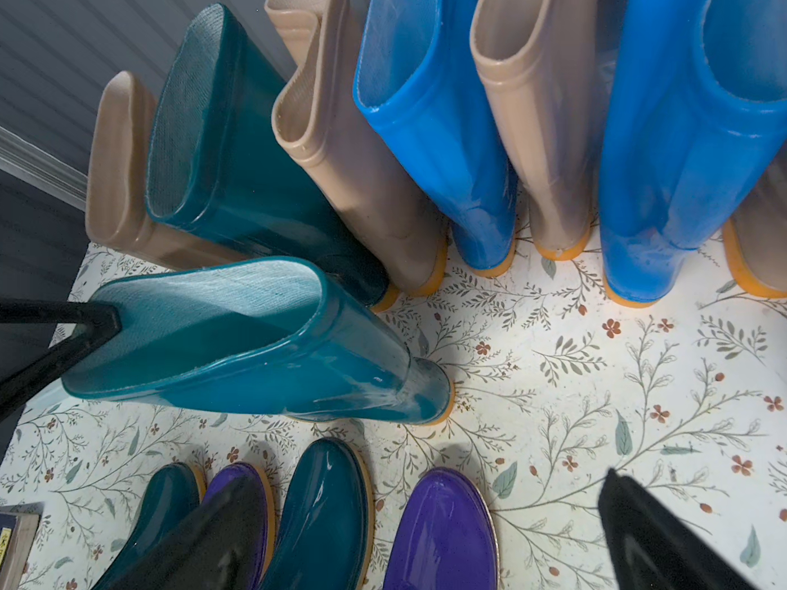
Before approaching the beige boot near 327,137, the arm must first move 65 millimeters left and 60 millimeters up.
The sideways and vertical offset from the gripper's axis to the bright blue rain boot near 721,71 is 104 millimeters right and 90 millimeters up.
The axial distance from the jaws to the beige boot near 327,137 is 167 millimeters.
